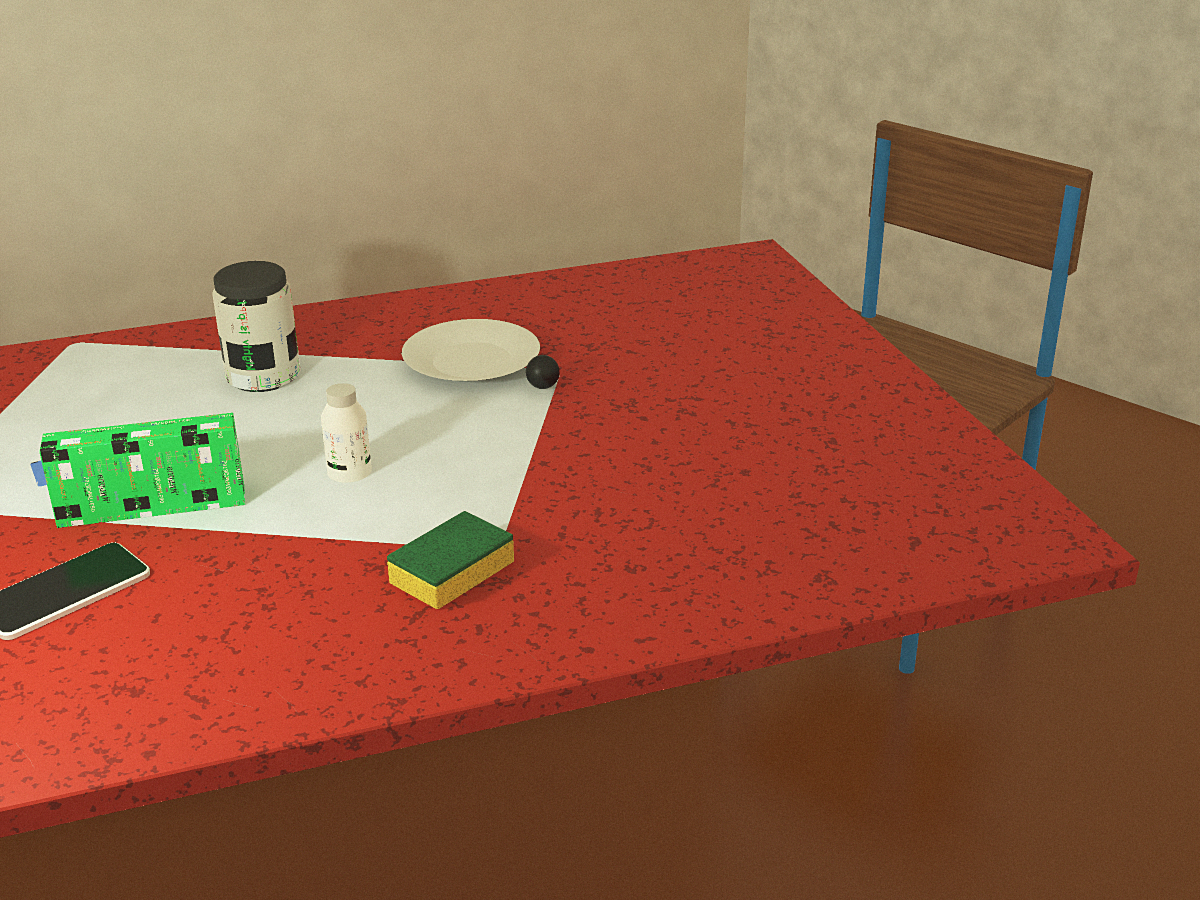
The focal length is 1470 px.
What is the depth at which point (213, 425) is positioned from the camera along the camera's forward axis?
1.48 meters

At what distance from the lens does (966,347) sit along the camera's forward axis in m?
2.80

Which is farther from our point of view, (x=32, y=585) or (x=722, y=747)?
(x=722, y=747)

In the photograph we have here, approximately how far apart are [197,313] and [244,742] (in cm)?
98.4

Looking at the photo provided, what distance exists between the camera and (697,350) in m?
1.81

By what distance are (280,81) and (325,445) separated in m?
0.63

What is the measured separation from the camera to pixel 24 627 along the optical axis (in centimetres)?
132.7

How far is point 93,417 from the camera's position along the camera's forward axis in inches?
66.01

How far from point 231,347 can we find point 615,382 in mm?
446

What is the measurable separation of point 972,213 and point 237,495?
1.64m

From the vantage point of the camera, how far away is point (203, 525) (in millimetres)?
1482

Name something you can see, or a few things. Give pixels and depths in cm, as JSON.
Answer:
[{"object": "bottle", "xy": [345, 435], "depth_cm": 152.3}, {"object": "jar", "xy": [256, 326], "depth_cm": 167.8}]

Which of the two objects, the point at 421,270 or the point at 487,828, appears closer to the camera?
the point at 421,270

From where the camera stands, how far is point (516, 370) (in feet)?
5.67

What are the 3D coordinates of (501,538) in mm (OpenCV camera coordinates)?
(-94, 84, 1401)

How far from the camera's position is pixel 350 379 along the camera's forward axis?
1.75 m

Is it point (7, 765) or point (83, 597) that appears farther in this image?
point (83, 597)

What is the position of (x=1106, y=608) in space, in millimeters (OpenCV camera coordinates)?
(979, 306, 2850)
